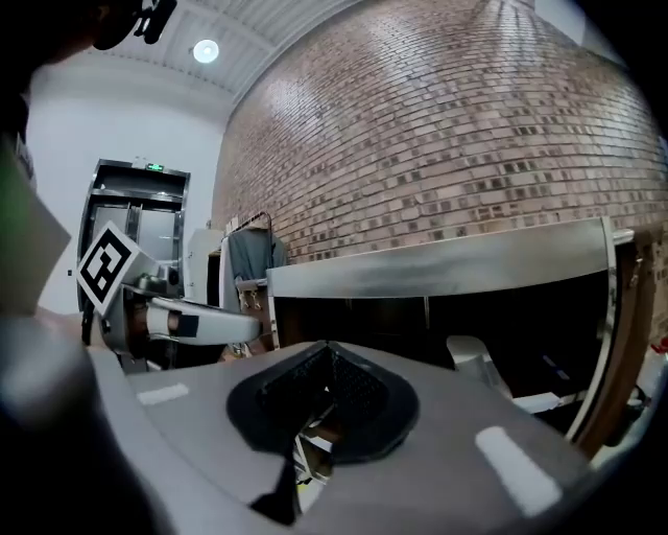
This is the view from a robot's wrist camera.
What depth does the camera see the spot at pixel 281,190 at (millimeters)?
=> 1238 mm
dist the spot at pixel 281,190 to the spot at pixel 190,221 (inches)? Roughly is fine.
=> 100 in
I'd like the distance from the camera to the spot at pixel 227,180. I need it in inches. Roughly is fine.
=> 84 in
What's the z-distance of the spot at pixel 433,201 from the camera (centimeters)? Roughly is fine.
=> 61 cm
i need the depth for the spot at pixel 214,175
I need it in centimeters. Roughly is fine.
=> 271 cm
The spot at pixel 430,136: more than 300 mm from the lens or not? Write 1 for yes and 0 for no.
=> 1
